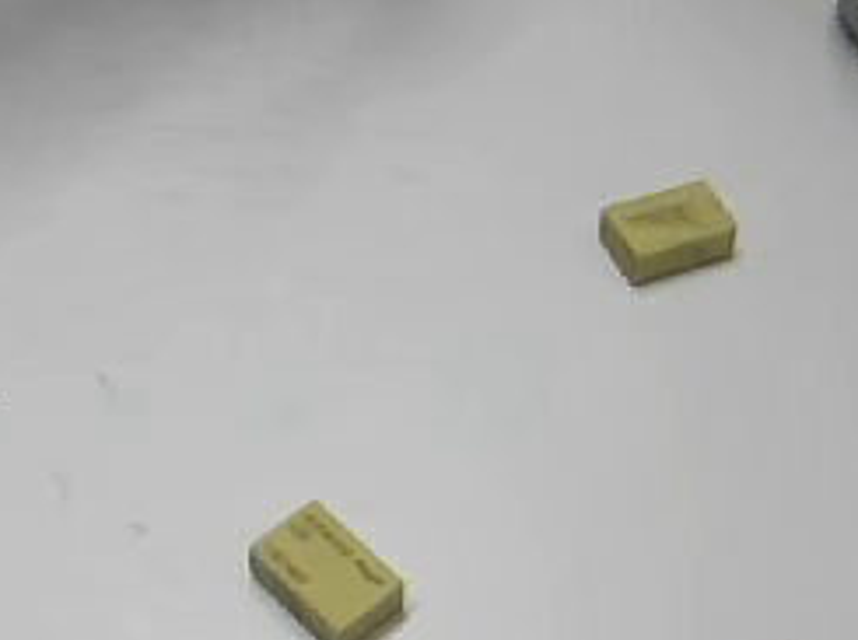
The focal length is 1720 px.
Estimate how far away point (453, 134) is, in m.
0.495
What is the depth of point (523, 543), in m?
0.403
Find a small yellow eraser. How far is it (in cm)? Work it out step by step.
Location: (334, 585)
Endpoints: (278, 527), (379, 629)
Size in pixels = √((379 - 278)² + (629 - 527)²) = 144 px
Real size ≈ 3.4 cm
Distance from the camera = focal length · real size / size in pixels = 1720 · 3.4 / 144 = 40.6 cm
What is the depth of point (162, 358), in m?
0.439
